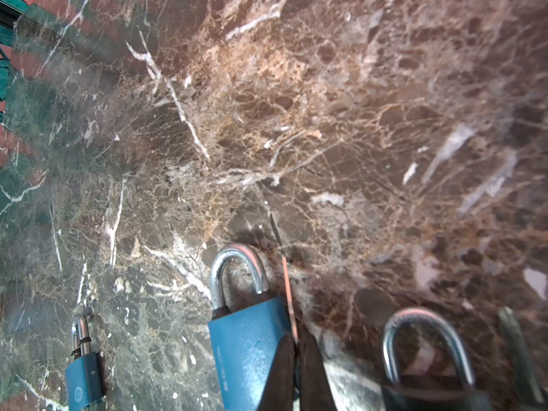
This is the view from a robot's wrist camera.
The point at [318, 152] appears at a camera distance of 11.6 centimetres.
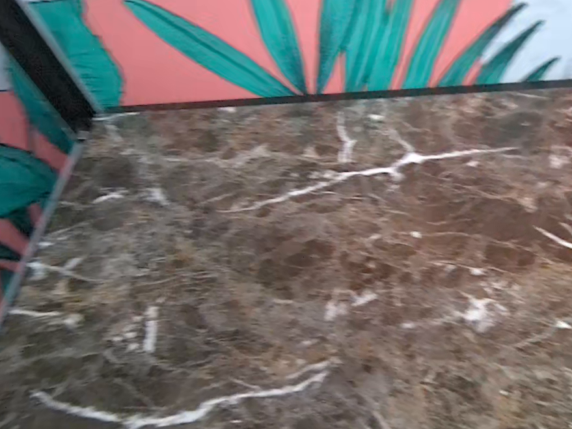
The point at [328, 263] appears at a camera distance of 37.8 centimetres.
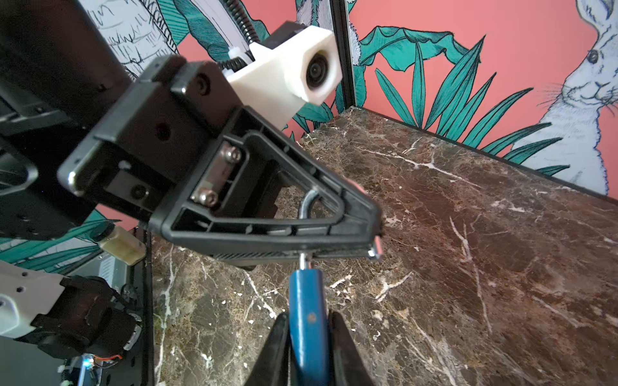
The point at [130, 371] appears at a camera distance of 34.6 centimetres.
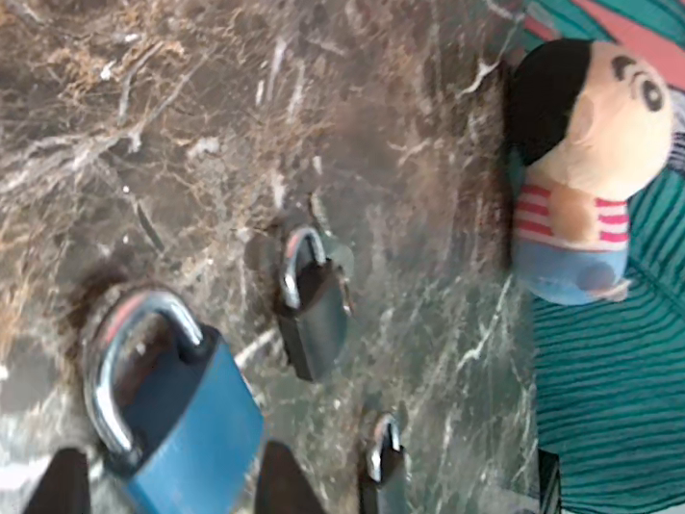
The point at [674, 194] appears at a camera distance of 63.1 centimetres.
